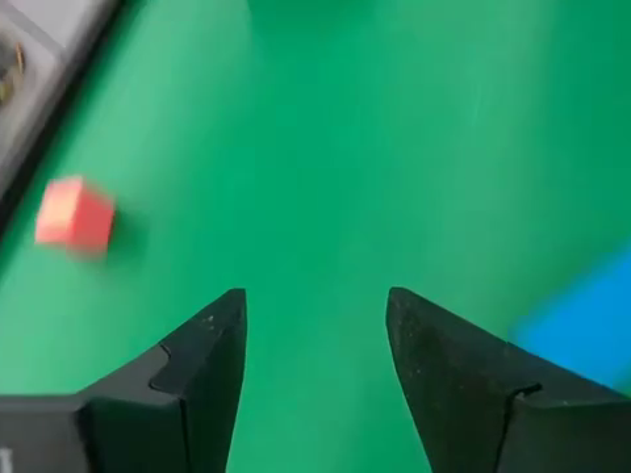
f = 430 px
> Which sits closer to the camera, the spot at pixel (x=387, y=217) or the spot at pixel (x=15, y=47), in this frame?
The spot at pixel (x=387, y=217).
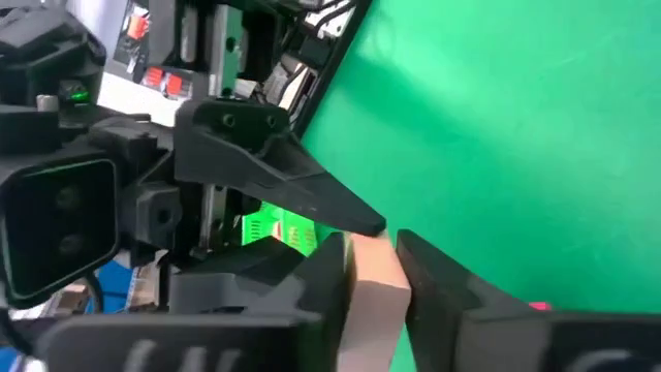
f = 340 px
> Which sits closer to the camera, the spot at pixel (x=353, y=284) or the spot at pixel (x=431, y=191), in this frame?
The spot at pixel (x=353, y=284).
